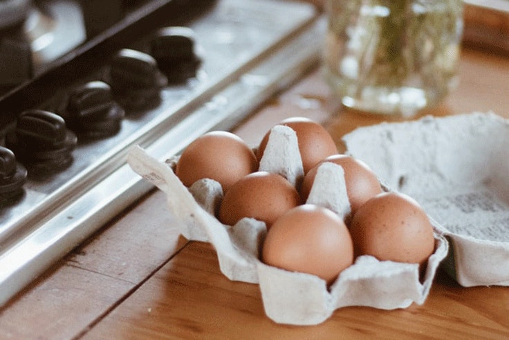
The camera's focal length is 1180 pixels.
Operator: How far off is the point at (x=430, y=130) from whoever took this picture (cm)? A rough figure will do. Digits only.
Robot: 75
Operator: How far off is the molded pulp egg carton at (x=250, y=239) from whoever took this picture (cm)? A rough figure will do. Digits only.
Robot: 60
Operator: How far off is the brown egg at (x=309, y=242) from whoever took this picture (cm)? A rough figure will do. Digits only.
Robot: 58
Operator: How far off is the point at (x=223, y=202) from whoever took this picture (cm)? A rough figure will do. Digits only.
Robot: 63
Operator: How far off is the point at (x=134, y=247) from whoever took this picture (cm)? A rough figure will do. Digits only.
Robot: 67
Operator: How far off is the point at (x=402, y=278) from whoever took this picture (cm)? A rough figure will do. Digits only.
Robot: 59
